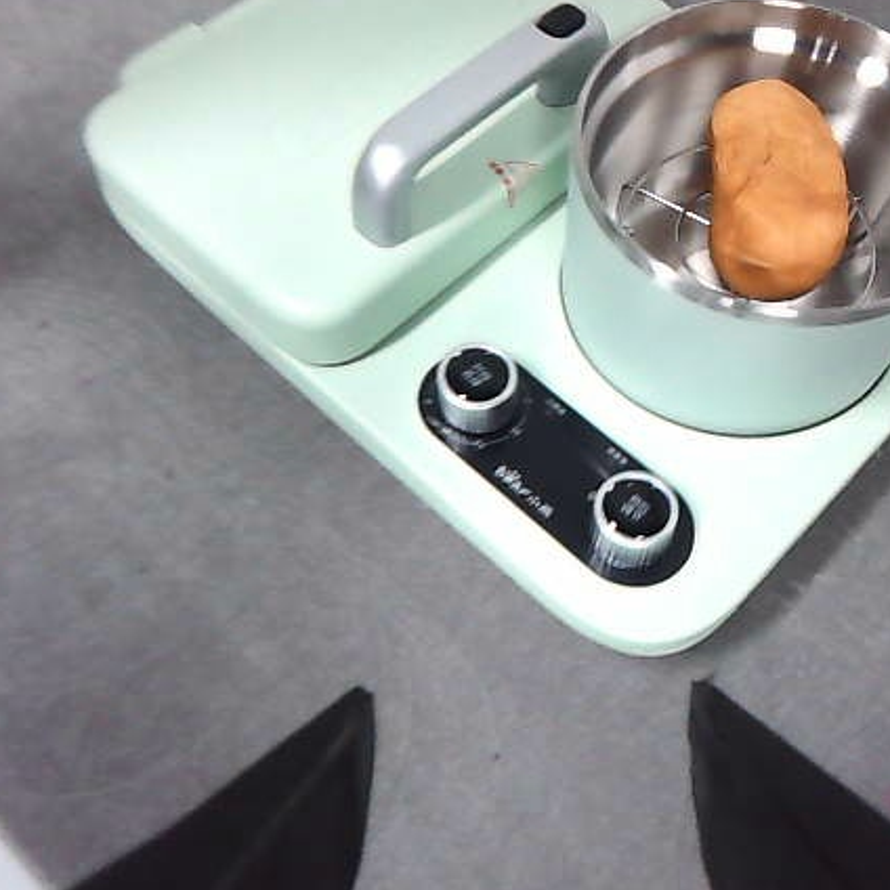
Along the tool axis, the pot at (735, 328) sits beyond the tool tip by 22.8 cm.
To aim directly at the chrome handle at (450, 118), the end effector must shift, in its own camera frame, up.
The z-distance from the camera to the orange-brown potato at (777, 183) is 34.5 cm.
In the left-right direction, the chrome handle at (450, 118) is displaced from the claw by 3.1 cm left.
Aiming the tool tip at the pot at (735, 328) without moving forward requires 7.3 cm right and 0.4 cm up.
